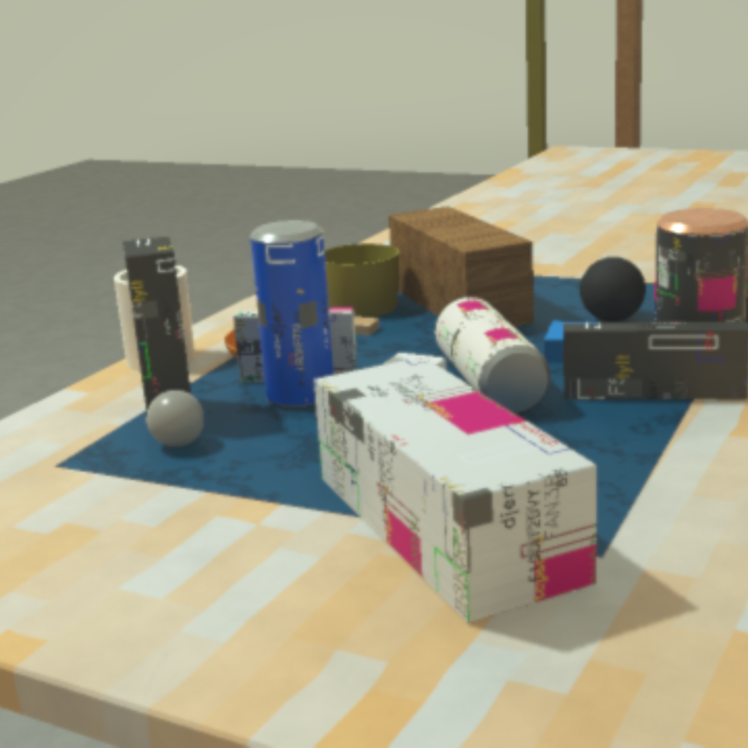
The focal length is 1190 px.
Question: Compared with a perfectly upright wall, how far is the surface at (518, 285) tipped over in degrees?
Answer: about 0°

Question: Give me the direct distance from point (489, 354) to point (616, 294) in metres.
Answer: about 0.215 metres

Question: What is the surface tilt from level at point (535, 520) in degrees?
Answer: about 90°

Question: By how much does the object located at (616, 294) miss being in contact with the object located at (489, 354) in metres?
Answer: about 0.103 metres

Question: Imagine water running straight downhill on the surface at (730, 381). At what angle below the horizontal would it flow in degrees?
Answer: about 90°

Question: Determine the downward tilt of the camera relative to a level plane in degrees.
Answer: about 20°

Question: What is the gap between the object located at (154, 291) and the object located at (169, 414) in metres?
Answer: about 0.022 metres

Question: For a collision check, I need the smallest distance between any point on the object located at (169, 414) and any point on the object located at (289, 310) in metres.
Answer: about 0.067 metres

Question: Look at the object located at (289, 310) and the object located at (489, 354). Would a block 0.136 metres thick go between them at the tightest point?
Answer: no

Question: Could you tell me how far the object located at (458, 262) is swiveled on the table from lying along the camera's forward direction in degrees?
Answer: about 20°

